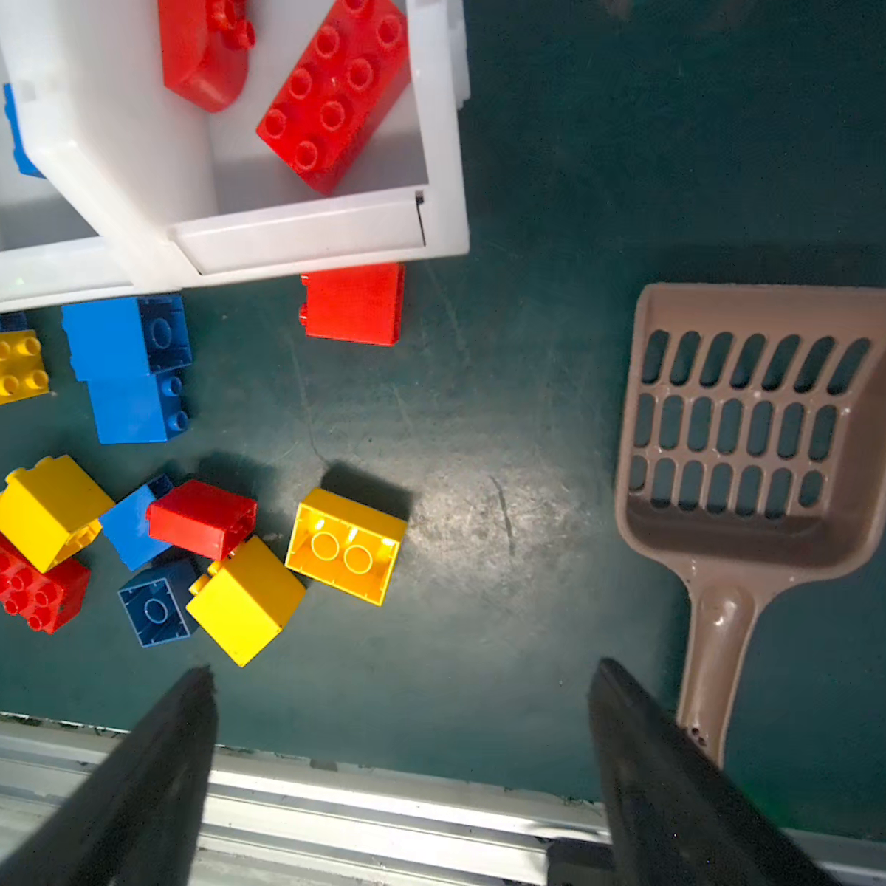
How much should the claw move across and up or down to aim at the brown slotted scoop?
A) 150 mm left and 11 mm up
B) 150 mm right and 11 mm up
B
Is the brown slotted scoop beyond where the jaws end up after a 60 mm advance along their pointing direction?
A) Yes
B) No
A
